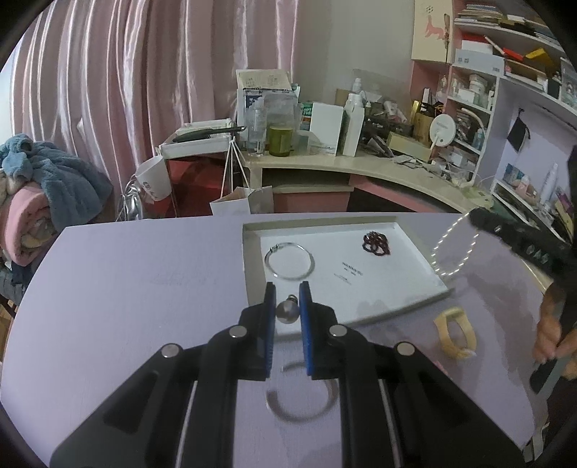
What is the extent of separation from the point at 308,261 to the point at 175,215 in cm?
52.4

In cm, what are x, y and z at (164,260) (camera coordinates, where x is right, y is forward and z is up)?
(-18.8, 30.1, -3.8)

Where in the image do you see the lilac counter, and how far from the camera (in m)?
[144,288], 0.255 m

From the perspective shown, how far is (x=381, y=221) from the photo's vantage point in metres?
0.395

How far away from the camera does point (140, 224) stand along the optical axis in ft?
1.183

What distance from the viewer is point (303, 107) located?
68.3 cm

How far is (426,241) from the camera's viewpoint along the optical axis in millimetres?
387

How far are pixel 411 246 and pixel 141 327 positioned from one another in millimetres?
440

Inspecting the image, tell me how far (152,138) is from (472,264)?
1.151m

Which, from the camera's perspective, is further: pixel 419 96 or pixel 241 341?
pixel 419 96

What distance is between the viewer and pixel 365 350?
0.199 ft

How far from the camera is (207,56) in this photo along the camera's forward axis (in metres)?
0.626

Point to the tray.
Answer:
(415, 299)

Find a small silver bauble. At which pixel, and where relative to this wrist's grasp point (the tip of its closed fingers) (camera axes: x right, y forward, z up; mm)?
(287, 311), offset (0, -17, -6)

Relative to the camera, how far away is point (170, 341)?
8.07 inches

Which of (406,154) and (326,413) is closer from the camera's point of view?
(326,413)

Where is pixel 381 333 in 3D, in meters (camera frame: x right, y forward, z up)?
(0.114, 0.234, -0.119)

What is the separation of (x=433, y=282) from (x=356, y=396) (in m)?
0.337

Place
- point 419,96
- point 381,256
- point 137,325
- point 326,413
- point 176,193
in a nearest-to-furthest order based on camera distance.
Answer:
point 326,413 < point 137,325 < point 381,256 < point 176,193 < point 419,96

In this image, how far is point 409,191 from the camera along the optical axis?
2.360ft

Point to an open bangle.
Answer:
(299, 407)
